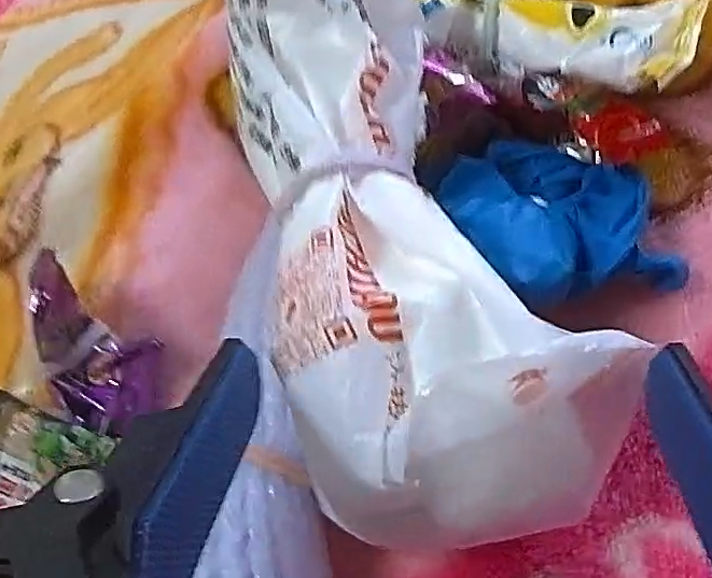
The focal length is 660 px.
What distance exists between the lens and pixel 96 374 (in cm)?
20.3

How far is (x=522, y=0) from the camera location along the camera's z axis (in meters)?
0.181

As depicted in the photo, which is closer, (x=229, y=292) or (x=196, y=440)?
(x=196, y=440)

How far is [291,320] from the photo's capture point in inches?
4.93

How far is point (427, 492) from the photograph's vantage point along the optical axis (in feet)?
0.371

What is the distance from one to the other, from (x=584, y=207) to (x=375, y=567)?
0.349 ft

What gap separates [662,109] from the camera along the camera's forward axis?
0.605 feet

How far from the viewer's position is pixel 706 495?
0.084 m

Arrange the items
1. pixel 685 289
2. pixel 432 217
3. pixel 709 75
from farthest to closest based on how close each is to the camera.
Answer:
pixel 709 75 → pixel 685 289 → pixel 432 217

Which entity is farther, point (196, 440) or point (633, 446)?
point (633, 446)

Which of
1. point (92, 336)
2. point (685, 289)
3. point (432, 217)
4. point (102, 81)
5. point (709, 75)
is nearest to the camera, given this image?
point (432, 217)

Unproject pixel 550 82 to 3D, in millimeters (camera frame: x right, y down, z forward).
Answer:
(53, -56, 170)

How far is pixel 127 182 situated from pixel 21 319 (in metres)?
0.073

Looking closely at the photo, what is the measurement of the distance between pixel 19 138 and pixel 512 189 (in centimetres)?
32.0

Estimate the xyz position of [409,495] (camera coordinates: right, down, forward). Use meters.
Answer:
(0.009, 0.037, 0.113)

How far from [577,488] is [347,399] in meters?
0.046

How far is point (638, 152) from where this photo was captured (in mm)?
165

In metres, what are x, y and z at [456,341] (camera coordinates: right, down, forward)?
(0.017, 0.009, 0.114)

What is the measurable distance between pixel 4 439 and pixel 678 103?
24.5 cm

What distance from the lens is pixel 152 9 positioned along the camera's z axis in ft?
1.208

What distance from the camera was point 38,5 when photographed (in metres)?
0.500

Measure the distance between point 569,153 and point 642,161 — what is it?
0.026 metres

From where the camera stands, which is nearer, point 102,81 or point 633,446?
point 633,446
